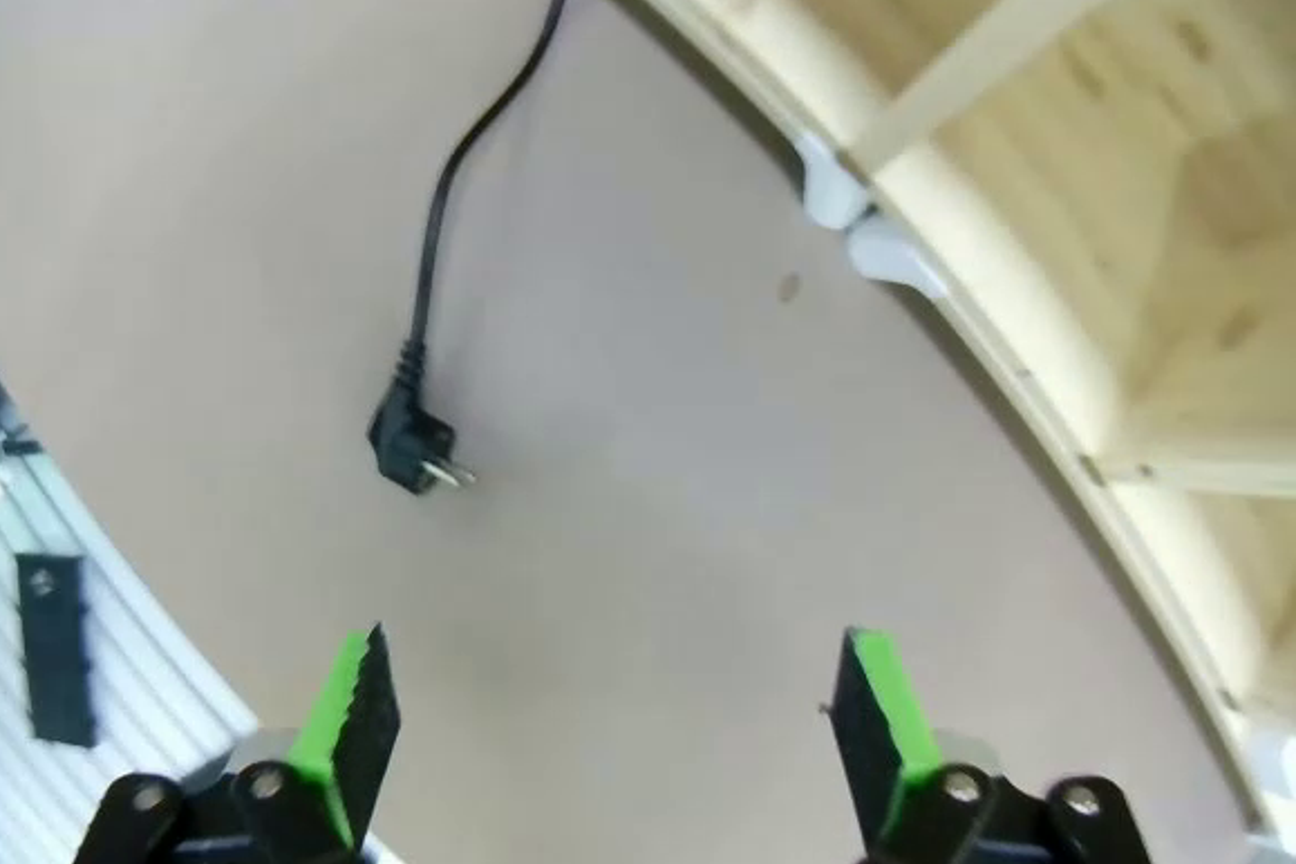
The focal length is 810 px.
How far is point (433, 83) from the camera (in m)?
0.40
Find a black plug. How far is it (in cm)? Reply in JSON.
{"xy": [412, 439], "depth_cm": 36.3}
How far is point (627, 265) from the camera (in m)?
0.40
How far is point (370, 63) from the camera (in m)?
0.40
